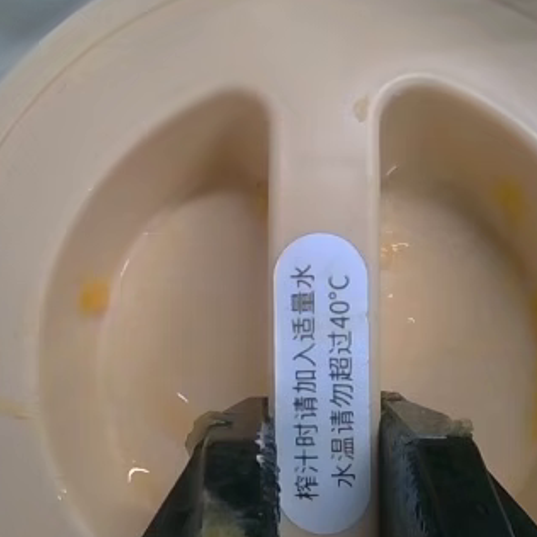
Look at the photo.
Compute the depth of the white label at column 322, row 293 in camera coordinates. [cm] 9.6 cm.
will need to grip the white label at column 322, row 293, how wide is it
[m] 0.013 m.
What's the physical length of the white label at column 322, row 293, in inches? 1.7 in.
